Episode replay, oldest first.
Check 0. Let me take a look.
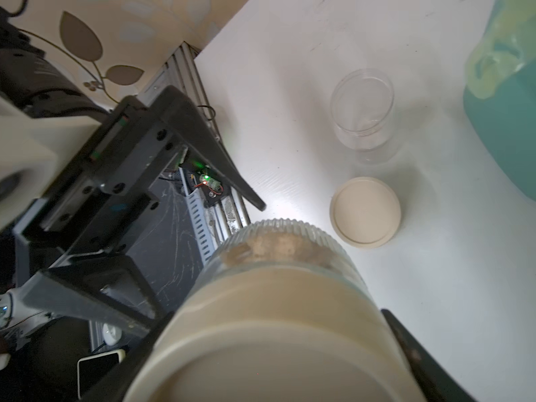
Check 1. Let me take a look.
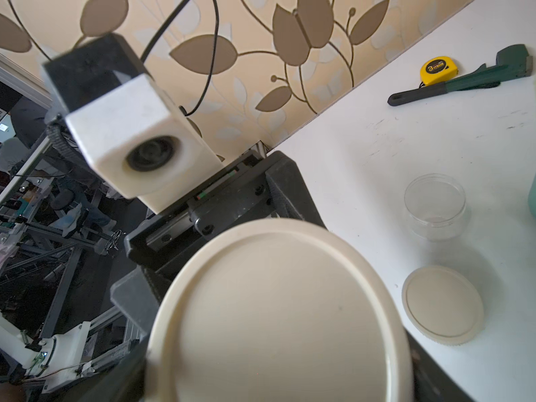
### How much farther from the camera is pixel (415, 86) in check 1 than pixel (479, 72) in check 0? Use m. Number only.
0.372

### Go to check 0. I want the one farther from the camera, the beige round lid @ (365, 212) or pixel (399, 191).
pixel (399, 191)

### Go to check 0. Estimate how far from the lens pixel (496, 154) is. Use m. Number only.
0.248

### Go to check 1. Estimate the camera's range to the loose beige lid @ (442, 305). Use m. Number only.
0.258

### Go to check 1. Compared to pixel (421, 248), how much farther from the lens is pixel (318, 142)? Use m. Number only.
0.230

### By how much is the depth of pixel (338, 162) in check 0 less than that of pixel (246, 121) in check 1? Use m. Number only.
0.340

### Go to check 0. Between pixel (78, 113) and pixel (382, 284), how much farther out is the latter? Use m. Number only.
0.158

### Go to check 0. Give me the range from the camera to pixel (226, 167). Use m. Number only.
0.154

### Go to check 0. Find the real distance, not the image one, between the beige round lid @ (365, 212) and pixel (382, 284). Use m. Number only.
0.114

